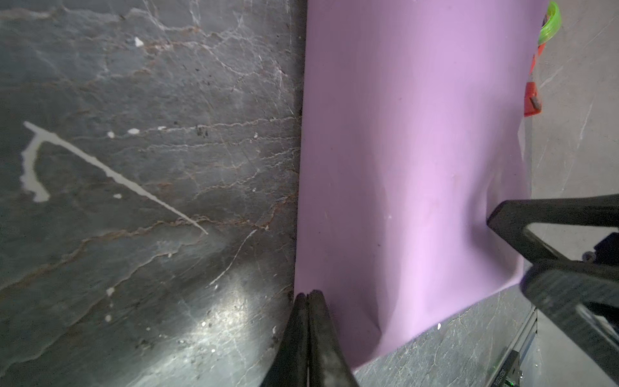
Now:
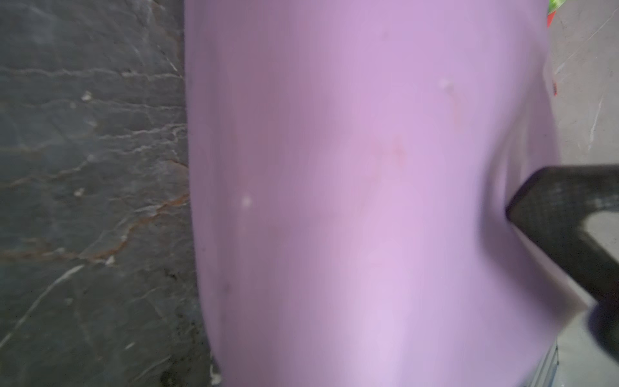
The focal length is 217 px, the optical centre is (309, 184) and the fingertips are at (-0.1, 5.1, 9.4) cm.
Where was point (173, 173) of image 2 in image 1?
[292, 177]
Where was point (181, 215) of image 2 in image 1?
[296, 202]
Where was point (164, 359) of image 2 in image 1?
[289, 284]
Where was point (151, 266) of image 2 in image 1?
[283, 231]
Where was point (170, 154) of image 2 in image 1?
[291, 166]
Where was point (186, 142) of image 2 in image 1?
[298, 159]
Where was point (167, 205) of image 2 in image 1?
[290, 197]
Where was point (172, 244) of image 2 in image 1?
[292, 220]
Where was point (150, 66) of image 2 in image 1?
[281, 113]
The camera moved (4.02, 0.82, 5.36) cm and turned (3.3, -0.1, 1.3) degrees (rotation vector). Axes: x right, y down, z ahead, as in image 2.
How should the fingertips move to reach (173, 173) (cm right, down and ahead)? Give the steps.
Match in image 1: (292, 177)
Lens distortion: small
With the camera's turn undone = (292, 177) rotated by (-3.3, 0.1, -1.3) degrees = (292, 190)
Disparity in x = 292 - 173 = 119 px
Pixels from centre = 292 - 309 = -17 px
Depth = (focal length × move right - pixels from centre × move ahead) / disparity = (217 × 4.02 - (-17) × 5.36) / 119 = (872.34 - (-91.12)) / 119 = 963.46 / 119 = 8.1 cm
Right of the camera = (x - centre x) × depth / focal length = (173 - 309) × 8.1 / 217 = -5.1 cm
Down from the camera = (y - centre y) × depth / focal length = (173 - 184) × 8.1 / 217 = -0.4 cm
Offset = (right, down, depth) - fingertips = (-5.1, -0.4, 8.1) - (-0.1, 5.1, 9.4) = (-5.0, -5.5, -1.3) cm
Between the fingers? no
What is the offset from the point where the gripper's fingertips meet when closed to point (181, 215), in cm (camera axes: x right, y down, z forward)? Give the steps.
Match in image 1: (296, 202)
Lens distortion: small
With the camera's turn undone = (296, 202) rotated by (-3.3, 0.1, -1.3) degrees = (297, 215)
Disparity in x = 297 - 181 = 116 px
Pixels from centre = 297 - 309 = -12 px
Depth = (focal length × move right - pixels from centre × move ahead) / disparity = (217 × 4.02 - (-12) × 5.36) / 116 = (872.34 - (-64.32)) / 116 = 936.66 / 116 = 8.1 cm
Right of the camera = (x - centre x) × depth / focal length = (181 - 309) × 8.1 / 217 = -4.8 cm
Down from the camera = (y - centre y) × depth / focal length = (215 - 184) × 8.1 / 217 = 1.2 cm
Offset = (right, down, depth) - fingertips = (-4.8, 1.2, 8.1) - (-0.1, 5.1, 9.4) = (-4.7, -3.9, -1.3) cm
Between the fingers? no
